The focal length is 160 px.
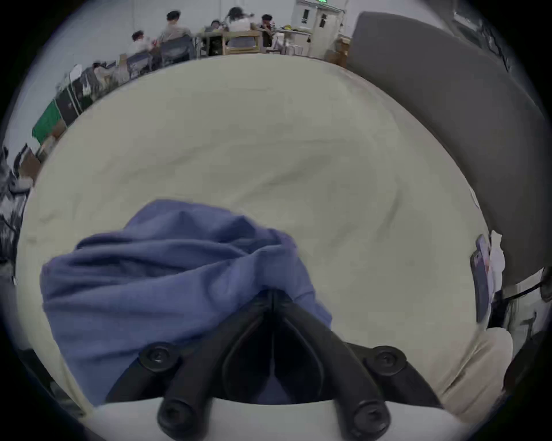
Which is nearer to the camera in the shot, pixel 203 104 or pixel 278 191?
pixel 278 191

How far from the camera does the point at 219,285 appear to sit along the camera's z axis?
79 millimetres

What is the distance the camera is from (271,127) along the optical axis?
21.0 centimetres

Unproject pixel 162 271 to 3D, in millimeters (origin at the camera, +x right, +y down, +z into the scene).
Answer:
(-75, 34, 88)

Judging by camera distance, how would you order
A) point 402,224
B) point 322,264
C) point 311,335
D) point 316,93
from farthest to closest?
point 316,93 > point 402,224 > point 322,264 > point 311,335

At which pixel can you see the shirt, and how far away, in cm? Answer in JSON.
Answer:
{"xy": [155, 283], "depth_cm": 7.4}

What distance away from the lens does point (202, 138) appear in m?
0.192

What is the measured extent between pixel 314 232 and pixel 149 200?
179 millimetres

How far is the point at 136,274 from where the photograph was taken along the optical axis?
0.278 feet

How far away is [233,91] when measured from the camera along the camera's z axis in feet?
0.885

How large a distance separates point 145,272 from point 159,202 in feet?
0.282

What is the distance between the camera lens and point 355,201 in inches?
6.41

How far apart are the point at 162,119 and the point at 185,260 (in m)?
0.296

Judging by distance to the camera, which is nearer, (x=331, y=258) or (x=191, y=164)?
(x=331, y=258)

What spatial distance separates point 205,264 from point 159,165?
164 mm

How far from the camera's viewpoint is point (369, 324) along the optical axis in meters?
0.109

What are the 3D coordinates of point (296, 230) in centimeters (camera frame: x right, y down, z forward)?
(1.8, 0.8, 14.3)

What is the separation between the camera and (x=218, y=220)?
5.06 inches
